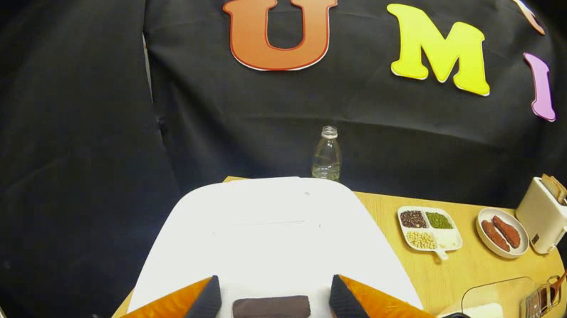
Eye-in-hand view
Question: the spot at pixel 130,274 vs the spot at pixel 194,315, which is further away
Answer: The spot at pixel 130,274.

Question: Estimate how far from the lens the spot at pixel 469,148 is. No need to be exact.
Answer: 513 mm.

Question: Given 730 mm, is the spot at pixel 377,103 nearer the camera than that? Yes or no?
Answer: Yes.

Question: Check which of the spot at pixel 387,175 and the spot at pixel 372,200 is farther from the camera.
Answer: The spot at pixel 387,175.

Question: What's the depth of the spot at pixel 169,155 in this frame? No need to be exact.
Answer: 668 mm.

